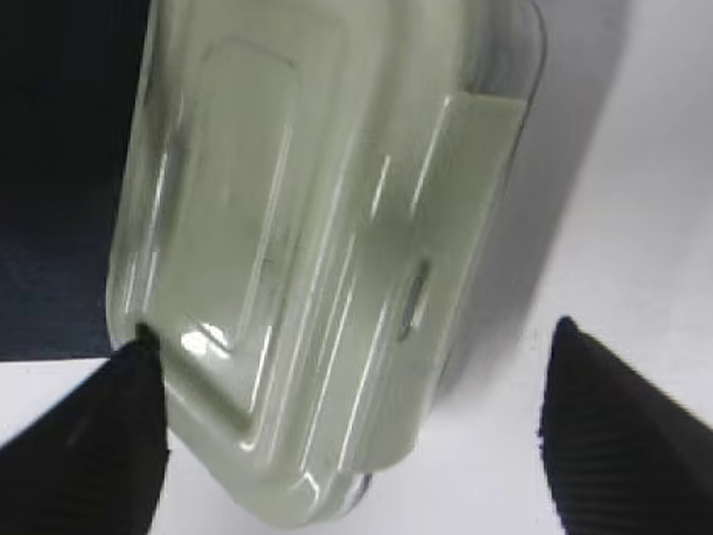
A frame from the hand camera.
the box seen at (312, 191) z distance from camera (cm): 16
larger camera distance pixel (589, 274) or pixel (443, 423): pixel (443, 423)
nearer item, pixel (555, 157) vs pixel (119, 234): pixel (555, 157)
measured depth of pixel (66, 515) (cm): 9
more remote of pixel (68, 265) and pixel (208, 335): pixel (68, 265)
